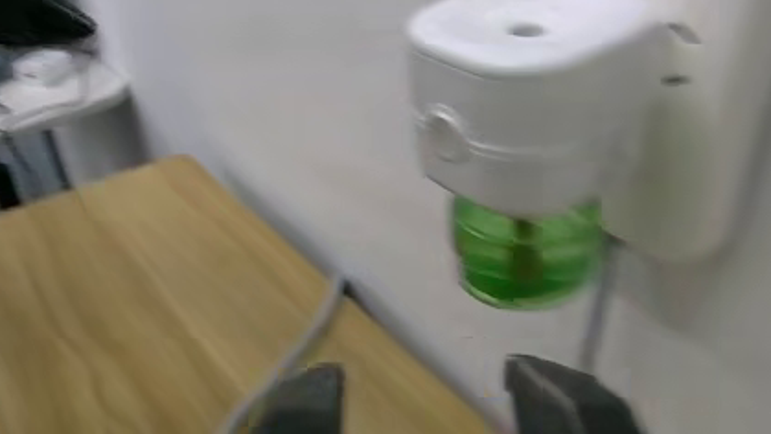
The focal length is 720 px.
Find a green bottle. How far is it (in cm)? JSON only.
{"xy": [519, 263], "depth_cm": 20.7}
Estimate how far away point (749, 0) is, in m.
0.188
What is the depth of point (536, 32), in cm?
18.3
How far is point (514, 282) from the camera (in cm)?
21.1
